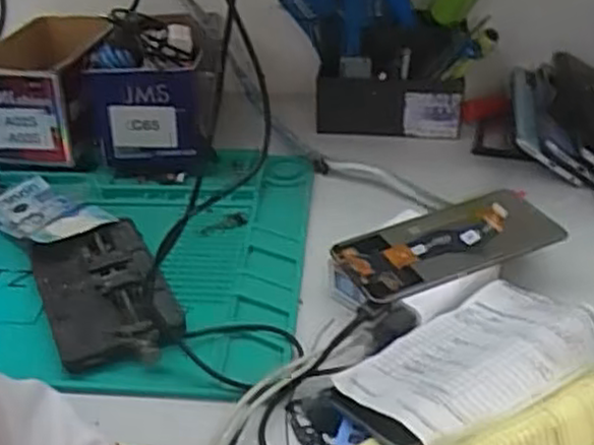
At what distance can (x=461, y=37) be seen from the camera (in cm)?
67.9

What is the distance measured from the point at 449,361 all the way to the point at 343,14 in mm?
403

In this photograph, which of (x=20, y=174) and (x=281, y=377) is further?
(x=20, y=174)

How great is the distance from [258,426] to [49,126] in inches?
14.54

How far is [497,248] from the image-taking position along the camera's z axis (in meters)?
0.531

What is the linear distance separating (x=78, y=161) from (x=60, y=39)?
21.7 centimetres

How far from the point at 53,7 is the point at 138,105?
25.1cm

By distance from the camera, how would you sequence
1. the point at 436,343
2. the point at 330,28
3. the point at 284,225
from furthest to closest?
1. the point at 330,28
2. the point at 284,225
3. the point at 436,343

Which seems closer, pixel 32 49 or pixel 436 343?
pixel 436 343

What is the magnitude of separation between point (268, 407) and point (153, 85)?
321 millimetres

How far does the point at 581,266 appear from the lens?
2.078 ft

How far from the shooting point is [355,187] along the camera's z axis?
693mm

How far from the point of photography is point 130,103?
67.2cm

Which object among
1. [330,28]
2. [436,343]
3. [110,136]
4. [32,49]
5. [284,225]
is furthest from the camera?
[32,49]

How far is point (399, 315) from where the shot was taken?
49.9 cm

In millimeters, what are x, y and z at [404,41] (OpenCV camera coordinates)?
(105, -179, 746)

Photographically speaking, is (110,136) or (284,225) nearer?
(284,225)

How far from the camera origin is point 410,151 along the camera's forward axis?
2.467ft

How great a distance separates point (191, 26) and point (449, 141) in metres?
0.274

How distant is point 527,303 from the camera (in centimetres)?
49.4

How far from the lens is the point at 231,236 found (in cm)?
62.4

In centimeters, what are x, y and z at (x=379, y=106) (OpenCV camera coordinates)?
(8.1, -11.4, 73.9)

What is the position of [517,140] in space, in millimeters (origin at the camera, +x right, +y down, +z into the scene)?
(191, -71, 664)
